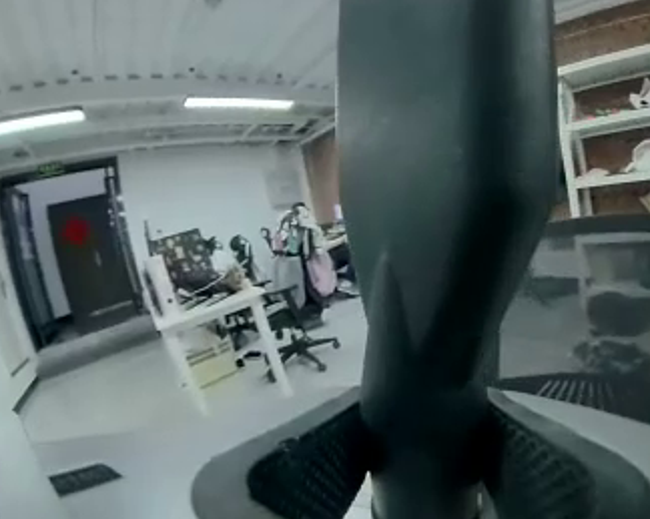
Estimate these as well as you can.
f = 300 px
How far into the scene is point (323, 43), counting from the camera? Tell me briefly.
Around 9.9 ft.
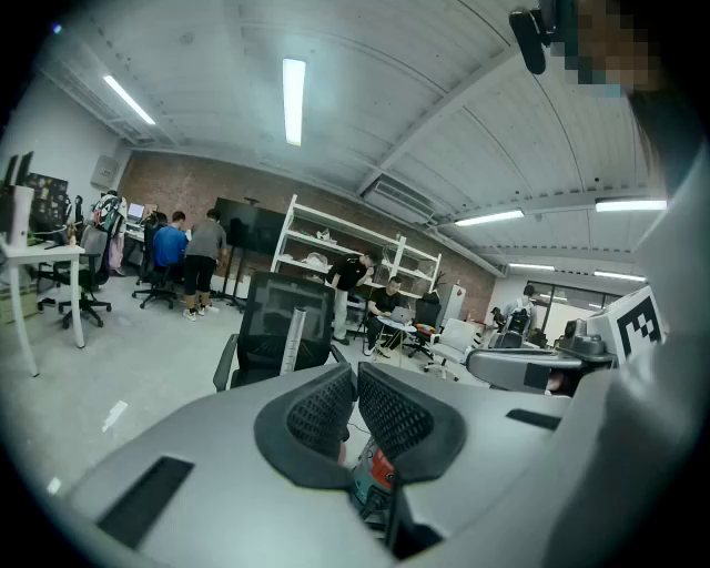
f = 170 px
How far into the scene is point (356, 296), counting from the camera? Tell me briefly.
Around 10.1 ft.
